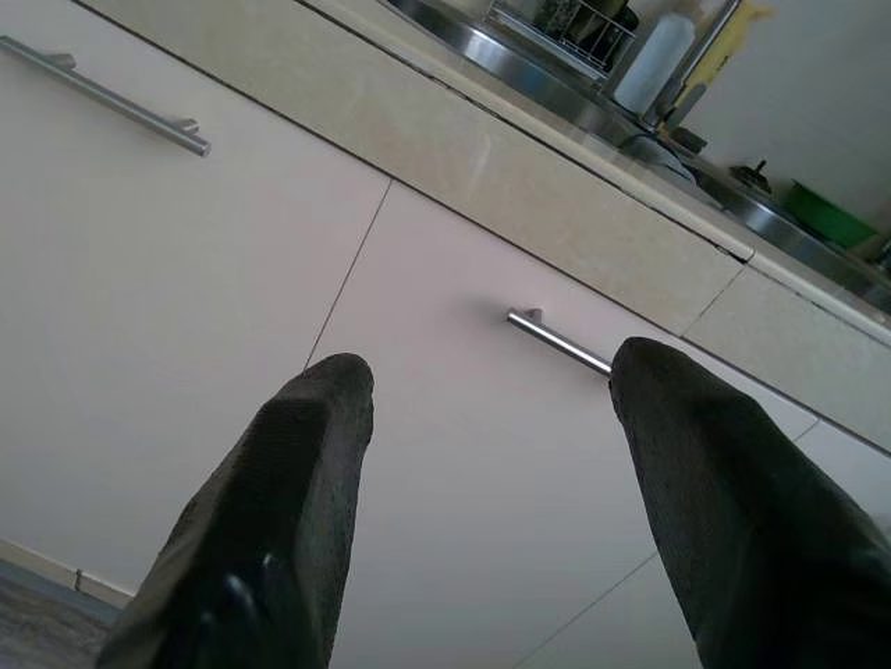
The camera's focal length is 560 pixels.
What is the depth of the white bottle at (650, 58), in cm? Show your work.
Actual span ≈ 5.8 cm
Opposite edges: (638, 50), (672, 72)
Span in the image = √((672 - 638)² + (72 - 50)²) = 40 px
Depth = focal length × actual span / span in the image = 560 × 5.8 / 40 = 81.2 cm
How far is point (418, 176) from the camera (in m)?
0.39
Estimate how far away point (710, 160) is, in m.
0.91
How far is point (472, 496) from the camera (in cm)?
54.9
